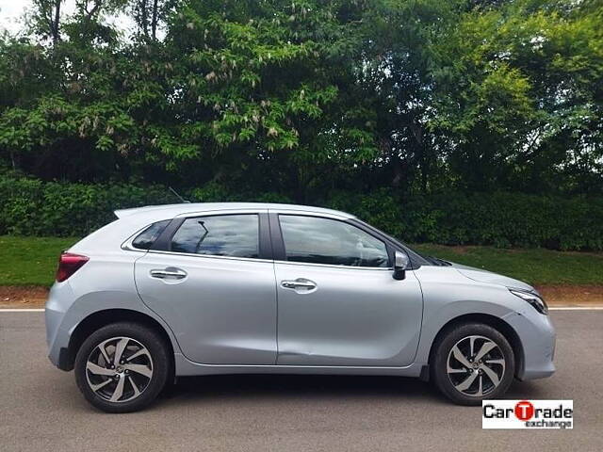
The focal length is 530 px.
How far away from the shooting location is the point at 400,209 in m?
13.6

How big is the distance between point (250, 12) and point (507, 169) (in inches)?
312

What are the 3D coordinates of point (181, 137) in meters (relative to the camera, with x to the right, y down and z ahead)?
(-2.82, -2.09, 12.38)

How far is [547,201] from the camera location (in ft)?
44.6

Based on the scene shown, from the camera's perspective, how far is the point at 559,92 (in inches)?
444

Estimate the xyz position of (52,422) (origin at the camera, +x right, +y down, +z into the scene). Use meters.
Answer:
(-1.87, 1.47, 3.95)

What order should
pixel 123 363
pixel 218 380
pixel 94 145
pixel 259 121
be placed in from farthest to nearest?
pixel 94 145 → pixel 259 121 → pixel 218 380 → pixel 123 363

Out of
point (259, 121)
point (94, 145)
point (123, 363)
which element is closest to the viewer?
point (123, 363)

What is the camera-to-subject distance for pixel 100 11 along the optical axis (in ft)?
43.3

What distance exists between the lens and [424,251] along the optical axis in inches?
504

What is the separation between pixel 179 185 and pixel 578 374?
35.4 ft

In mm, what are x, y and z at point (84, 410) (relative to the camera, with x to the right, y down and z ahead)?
(-1726, 1464, 4188)

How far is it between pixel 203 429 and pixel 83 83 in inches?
431

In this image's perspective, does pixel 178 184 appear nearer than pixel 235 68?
No

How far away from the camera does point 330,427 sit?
3.88 meters

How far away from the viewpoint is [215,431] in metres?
3.80

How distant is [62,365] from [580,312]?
25.3 feet

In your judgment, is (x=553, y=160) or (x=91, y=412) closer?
(x=91, y=412)

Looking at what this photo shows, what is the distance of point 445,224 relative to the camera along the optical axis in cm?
1353

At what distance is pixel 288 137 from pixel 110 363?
291 inches

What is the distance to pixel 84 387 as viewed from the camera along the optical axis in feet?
13.4

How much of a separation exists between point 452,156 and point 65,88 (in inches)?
392

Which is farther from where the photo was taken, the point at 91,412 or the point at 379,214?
the point at 379,214
